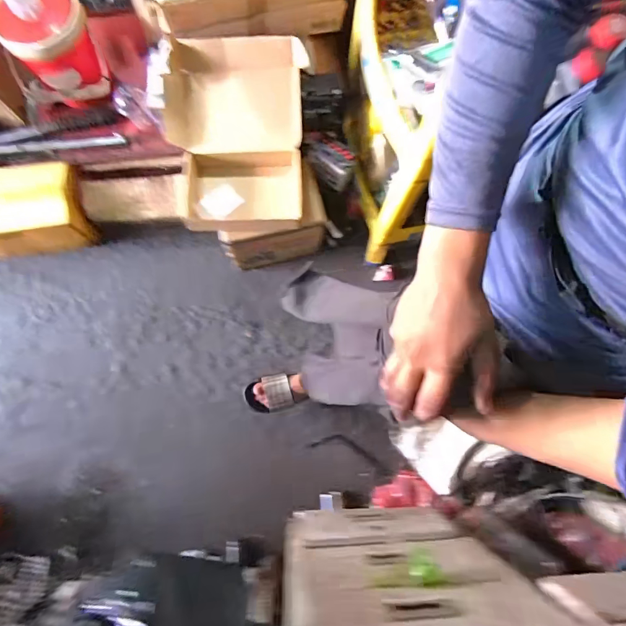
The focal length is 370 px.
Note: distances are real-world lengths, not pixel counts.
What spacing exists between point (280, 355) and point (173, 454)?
0.47 metres

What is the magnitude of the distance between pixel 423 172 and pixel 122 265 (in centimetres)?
98.5

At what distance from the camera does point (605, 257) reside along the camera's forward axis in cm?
30.0

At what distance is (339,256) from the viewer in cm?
133.5

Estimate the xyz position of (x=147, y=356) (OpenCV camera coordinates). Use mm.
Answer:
(-543, 140, 1202)

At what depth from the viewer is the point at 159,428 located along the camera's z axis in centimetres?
122.8

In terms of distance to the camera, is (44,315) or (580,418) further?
(44,315)

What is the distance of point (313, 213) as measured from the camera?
103.1 cm

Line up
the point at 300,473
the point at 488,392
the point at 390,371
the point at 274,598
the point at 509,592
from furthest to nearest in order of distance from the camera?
1. the point at 300,473
2. the point at 274,598
3. the point at 509,592
4. the point at 390,371
5. the point at 488,392

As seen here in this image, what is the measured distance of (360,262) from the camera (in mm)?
1337

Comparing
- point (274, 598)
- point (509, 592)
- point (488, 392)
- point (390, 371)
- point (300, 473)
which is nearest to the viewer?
point (488, 392)

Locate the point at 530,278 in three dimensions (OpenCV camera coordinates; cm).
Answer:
(21.9, -3.6, 38.8)

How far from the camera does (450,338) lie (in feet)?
1.05

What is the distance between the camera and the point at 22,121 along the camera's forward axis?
1.10 m

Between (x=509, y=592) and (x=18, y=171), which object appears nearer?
(x=509, y=592)

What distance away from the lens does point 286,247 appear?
1.21 m

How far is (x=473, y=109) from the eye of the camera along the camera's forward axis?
0.29 meters

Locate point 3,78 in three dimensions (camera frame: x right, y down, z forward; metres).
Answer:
(-0.871, -0.661, 0.987)

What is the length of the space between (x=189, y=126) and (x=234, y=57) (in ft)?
0.69

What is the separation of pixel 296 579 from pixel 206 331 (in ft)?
2.47

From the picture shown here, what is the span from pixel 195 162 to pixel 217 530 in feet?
3.53

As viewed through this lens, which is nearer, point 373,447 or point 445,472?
point 445,472

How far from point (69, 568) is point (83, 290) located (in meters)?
0.81
